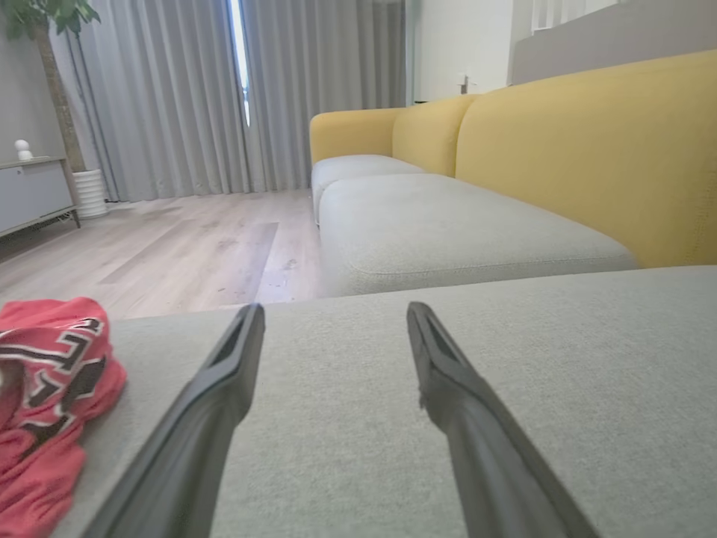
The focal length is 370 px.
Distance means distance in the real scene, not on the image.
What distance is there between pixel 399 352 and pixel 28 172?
2703mm

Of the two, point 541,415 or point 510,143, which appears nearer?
point 541,415

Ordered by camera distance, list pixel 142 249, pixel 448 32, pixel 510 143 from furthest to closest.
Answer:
pixel 448 32 → pixel 142 249 → pixel 510 143

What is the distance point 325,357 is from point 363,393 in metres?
0.057

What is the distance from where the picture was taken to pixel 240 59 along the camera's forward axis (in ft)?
10.560

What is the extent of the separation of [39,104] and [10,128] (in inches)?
16.14

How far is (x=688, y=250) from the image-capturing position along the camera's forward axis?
66.5 centimetres

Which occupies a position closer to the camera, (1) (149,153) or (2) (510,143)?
(2) (510,143)

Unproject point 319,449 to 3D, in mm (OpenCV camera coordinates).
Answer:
(-24, 113, 222)

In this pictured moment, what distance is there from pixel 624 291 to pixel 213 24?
3.757 m

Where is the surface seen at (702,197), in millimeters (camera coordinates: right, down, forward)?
(580, -120, 635)

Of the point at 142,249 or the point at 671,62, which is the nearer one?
the point at 671,62

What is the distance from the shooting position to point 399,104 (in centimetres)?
353.5

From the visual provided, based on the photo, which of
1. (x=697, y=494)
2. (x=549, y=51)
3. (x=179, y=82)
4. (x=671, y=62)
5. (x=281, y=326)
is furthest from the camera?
(x=179, y=82)

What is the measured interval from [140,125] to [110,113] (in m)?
0.277

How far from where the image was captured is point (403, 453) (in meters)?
0.218

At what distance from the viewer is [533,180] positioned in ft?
3.563

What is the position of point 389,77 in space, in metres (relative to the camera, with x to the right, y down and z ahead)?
(0.282, -1.767, 3.450)

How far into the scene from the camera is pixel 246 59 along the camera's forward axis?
10.580 ft

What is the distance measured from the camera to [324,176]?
196.1 cm

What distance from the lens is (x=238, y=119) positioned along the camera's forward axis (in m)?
3.377

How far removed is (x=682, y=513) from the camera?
182mm

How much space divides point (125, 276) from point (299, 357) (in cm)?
161.9
